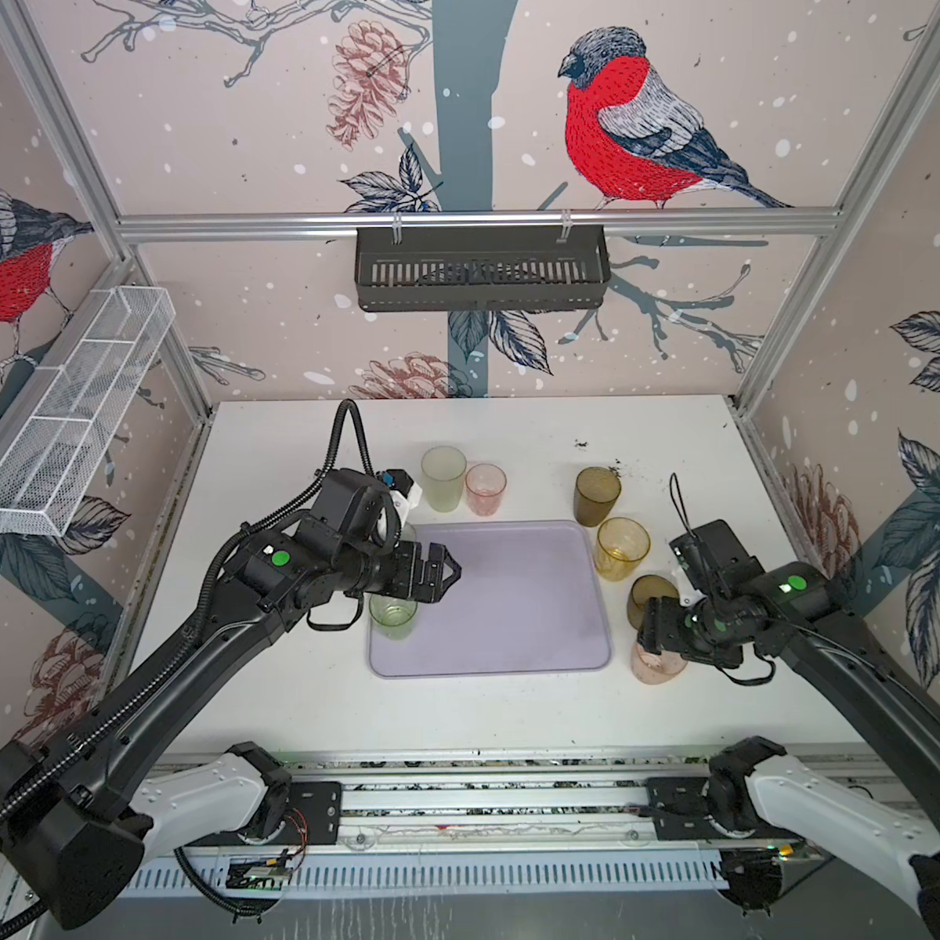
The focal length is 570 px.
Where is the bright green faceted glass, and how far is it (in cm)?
(395, 616), 91.4 cm
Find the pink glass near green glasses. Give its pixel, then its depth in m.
(485, 483), 1.056 m
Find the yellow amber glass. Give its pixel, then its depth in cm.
(622, 543), 98.1 cm
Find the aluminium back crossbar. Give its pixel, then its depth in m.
(135, 225), 0.964 m
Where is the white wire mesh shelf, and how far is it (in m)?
(28, 492), 0.703 m
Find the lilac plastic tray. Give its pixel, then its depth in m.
(518, 597), 0.943 m
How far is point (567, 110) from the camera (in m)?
0.847
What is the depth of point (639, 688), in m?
0.846
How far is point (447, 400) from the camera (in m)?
1.263
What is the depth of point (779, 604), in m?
0.516
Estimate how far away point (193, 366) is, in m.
1.195
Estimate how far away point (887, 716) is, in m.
0.449
